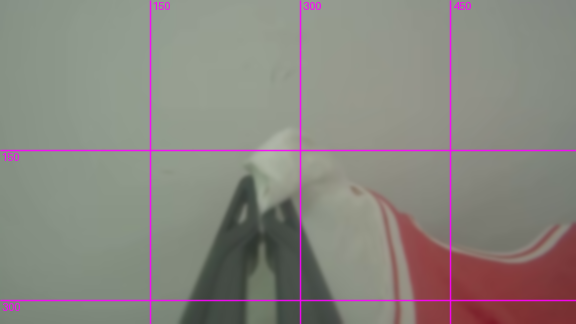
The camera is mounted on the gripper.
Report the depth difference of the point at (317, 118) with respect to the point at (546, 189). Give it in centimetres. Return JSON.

{"estimate_cm": -5.6}

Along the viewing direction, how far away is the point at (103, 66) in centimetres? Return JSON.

{"estimate_cm": 25.1}

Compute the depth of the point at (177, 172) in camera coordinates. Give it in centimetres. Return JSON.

{"estimate_cm": 29.6}

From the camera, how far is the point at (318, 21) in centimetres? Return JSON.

{"estimate_cm": 25.3}

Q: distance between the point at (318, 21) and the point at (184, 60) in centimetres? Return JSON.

{"estimate_cm": 12.0}

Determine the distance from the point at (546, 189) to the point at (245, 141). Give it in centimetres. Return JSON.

{"estimate_cm": 34.8}

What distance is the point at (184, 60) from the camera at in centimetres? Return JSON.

{"estimate_cm": 25.5}

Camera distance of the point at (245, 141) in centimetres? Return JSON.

{"estimate_cm": 29.0}

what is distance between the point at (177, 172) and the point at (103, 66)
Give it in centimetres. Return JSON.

{"estimate_cm": 11.6}

